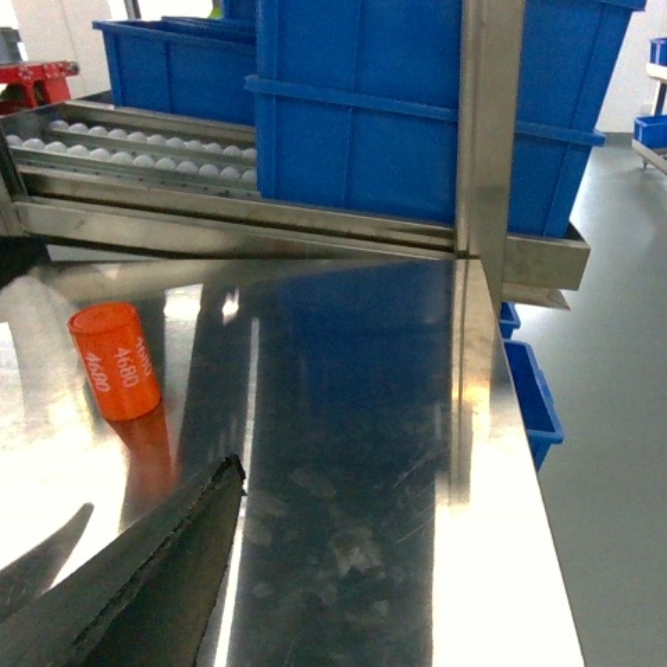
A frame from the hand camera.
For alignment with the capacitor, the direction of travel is left.
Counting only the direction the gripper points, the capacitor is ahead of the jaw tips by 274 millimetres.
